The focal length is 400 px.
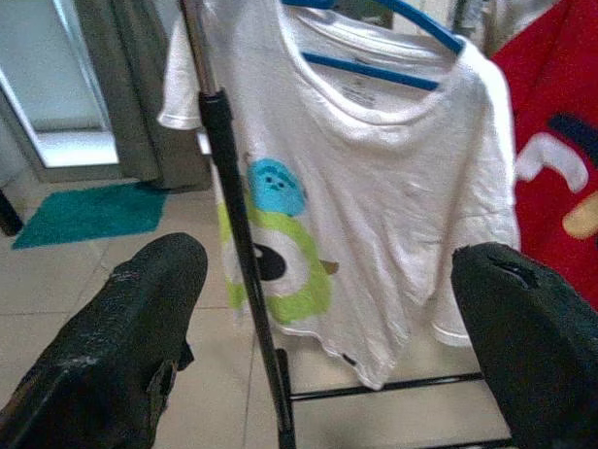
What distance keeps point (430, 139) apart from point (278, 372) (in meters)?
0.524

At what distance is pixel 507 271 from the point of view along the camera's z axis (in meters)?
0.081

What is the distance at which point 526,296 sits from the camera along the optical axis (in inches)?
2.84

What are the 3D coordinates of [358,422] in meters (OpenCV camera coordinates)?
(0.127, 0.421, 0.831)

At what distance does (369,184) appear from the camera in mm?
388

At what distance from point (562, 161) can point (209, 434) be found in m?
0.818

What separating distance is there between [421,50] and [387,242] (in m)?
0.194

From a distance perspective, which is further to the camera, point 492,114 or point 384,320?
point 384,320

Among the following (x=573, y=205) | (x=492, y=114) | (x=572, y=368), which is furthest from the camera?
(x=573, y=205)

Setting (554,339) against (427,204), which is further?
(427,204)

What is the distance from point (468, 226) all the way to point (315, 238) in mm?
221

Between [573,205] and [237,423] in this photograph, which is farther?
[237,423]

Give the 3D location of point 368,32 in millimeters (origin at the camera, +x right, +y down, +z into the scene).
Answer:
(54, -151, 310)

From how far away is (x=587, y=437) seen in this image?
0.062 metres

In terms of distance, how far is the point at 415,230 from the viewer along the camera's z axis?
0.384 metres

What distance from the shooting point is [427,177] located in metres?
0.337

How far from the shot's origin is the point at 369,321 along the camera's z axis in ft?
1.767

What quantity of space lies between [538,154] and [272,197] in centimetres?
30.0

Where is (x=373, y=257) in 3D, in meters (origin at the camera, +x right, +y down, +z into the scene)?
(0.083, 0.037, 0.444)

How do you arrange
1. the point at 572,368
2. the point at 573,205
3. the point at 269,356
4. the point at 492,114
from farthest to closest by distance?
the point at 269,356 → the point at 573,205 → the point at 492,114 → the point at 572,368

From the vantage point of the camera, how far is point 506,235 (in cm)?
31.3

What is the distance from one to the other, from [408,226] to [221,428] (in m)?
0.691

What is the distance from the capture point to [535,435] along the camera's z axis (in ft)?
0.232
